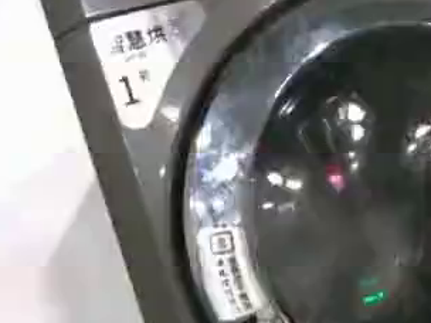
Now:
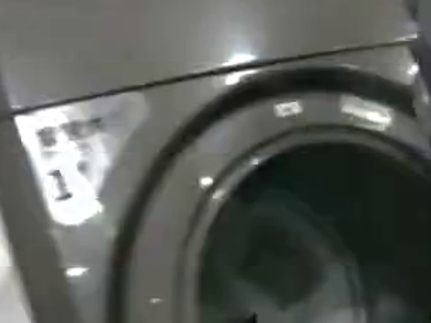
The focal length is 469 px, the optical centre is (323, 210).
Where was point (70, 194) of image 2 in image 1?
[136, 100]
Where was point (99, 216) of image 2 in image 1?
[162, 121]
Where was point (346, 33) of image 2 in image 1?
out of view
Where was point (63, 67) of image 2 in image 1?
out of view
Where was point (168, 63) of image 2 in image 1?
out of view
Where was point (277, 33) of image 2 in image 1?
out of view
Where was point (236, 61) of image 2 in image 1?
out of view
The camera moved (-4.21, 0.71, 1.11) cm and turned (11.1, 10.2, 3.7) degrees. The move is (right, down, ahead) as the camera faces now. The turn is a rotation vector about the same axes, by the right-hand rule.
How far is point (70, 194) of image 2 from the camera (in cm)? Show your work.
In image 1: (136, 100)
Lens distortion: small
Without the rotation = (136, 100) rotated by (-11.1, -10.2, -3.7) degrees = (32, 203)
Disparity in x = 32 - 70 = -38 px
Pixels from centre = 32 - 323 = -291 px
Depth = (focal length * move right - pixels from centre * move ahead) / disparity = (469 * (-4.21) - (-291) * 1.11) / (-38) = (-1974.49 - (-323.01)) / (-38) = -1651.48 / (-38) = 43.5 cm
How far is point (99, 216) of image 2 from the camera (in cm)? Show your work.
In image 1: (162, 121)
Lens distortion: small
Without the rotation = (162, 121) rotated by (-11.1, -10.2, -3.7) degrees = (62, 224)
Disparity in x = 62 - 99 = -37 px
Pixels from centre = 62 - 323 = -261 px
Depth = (focal length * move right - pixels from centre * move ahead) / disparity = (469 * (-4.21) - (-261) * 1.11) / (-37) = (-1974.49 - (-289.71)) / (-37) = -1684.78 / (-37) = 45.5 cm
